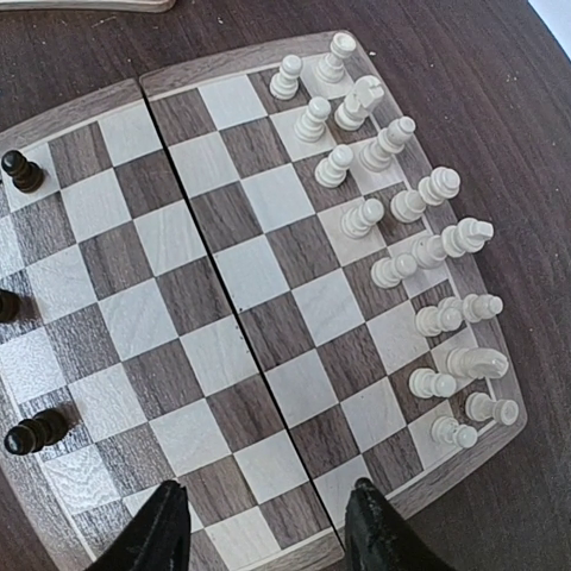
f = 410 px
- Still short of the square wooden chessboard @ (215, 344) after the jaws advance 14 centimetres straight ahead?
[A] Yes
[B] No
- B
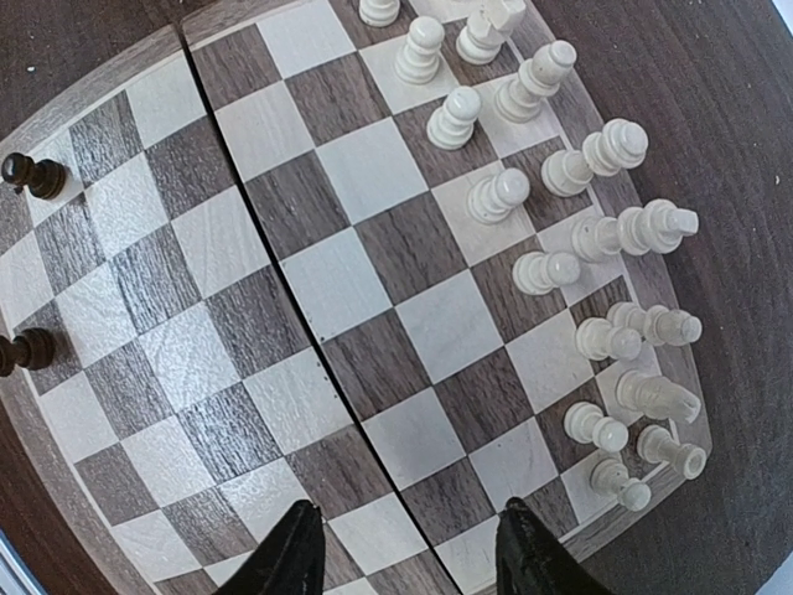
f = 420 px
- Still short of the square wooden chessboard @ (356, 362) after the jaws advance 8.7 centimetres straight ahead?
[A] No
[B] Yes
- A
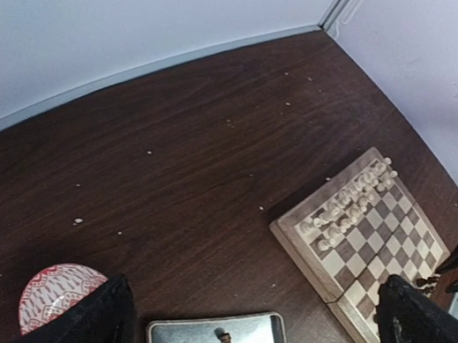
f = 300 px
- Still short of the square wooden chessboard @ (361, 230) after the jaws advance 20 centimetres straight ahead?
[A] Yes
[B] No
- A
